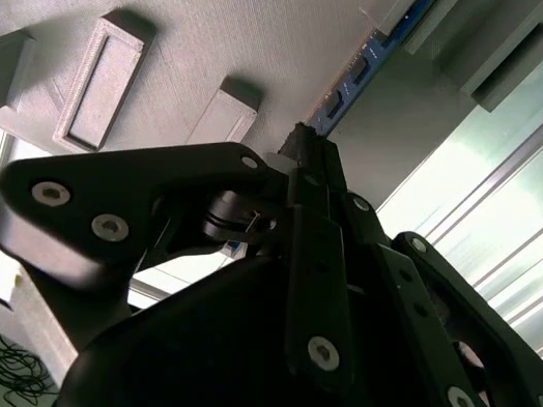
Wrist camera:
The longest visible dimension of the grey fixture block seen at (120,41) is 0.059 metres.
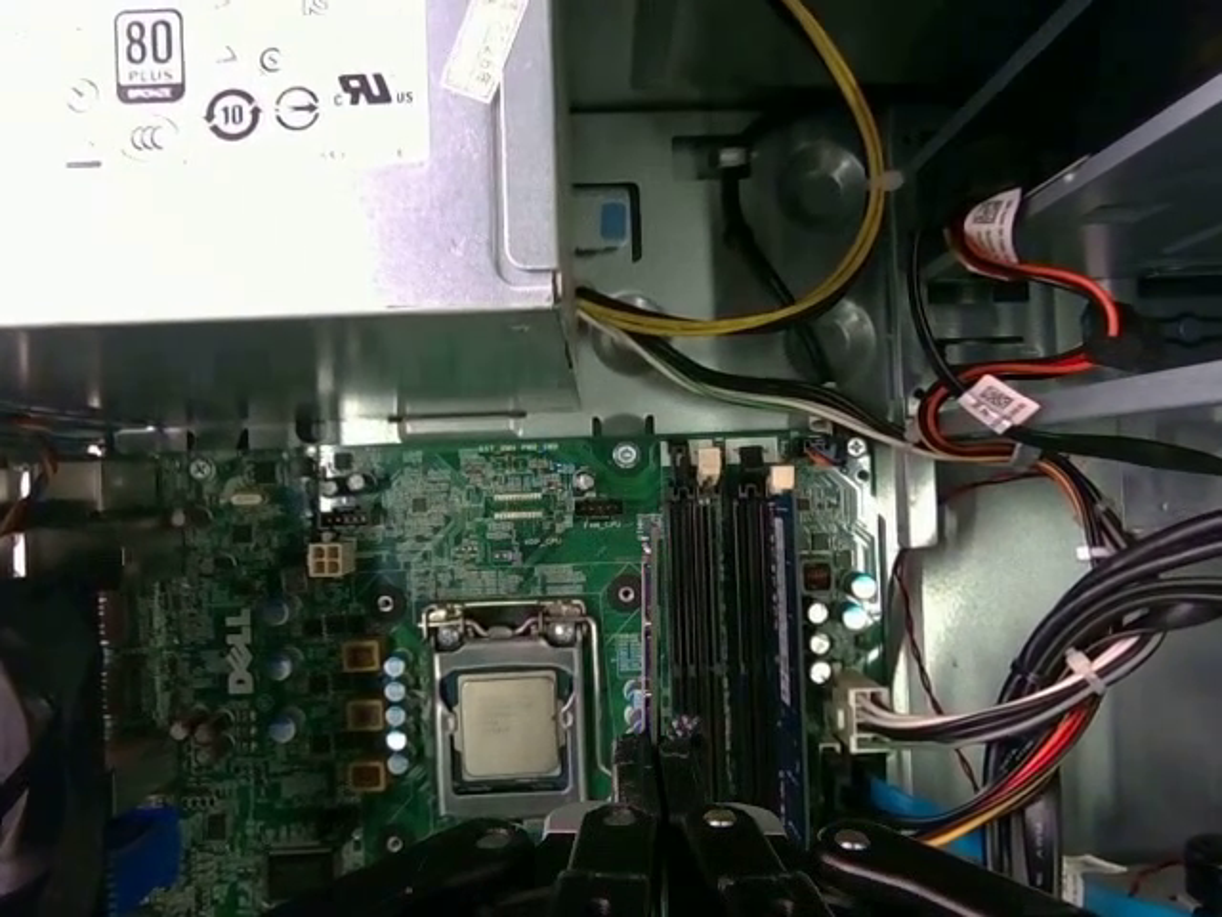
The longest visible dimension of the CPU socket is 0.065 metres.
